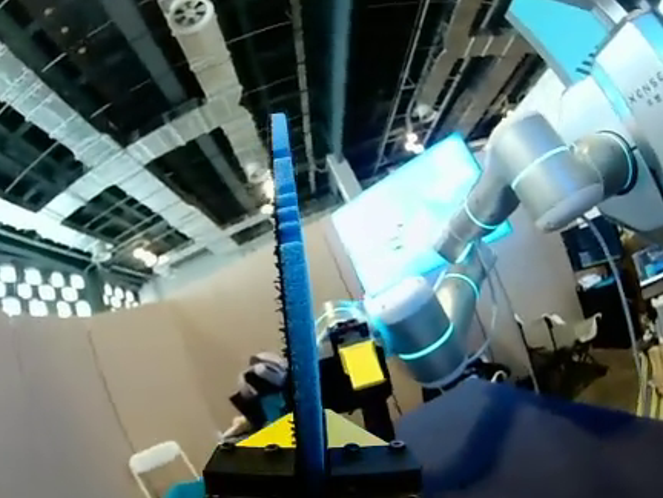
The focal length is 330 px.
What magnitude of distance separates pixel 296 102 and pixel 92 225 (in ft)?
16.036

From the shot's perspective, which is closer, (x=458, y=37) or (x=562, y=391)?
(x=562, y=391)

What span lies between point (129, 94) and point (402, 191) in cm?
450.1

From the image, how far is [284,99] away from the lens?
561.9 cm

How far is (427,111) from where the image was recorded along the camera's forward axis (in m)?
6.817

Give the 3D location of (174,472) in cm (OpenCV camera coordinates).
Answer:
(-118.3, 164.1, 179.6)

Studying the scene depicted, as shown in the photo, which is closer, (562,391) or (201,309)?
(562,391)

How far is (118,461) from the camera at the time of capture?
5.092ft

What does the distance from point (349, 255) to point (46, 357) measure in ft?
7.158

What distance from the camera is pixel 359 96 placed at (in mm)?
6032

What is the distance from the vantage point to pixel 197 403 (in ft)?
7.587

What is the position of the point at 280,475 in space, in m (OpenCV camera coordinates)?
(-0.012, 0.055, 0.065)

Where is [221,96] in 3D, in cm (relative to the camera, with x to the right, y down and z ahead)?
(-166.7, -243.5, 449.2)

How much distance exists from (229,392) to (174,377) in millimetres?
487

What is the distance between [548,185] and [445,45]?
6307mm

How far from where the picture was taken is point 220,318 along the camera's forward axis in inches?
98.75

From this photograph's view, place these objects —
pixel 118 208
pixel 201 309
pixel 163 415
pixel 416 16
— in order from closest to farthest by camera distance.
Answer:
pixel 163 415, pixel 201 309, pixel 416 16, pixel 118 208

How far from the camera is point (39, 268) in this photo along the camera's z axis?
457.3 cm

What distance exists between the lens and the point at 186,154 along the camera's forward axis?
547.7cm

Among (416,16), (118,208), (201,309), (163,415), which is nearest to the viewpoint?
(163,415)

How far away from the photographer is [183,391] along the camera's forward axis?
2288mm

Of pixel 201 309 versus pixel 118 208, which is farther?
pixel 118 208

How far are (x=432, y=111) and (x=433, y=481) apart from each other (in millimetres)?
7686
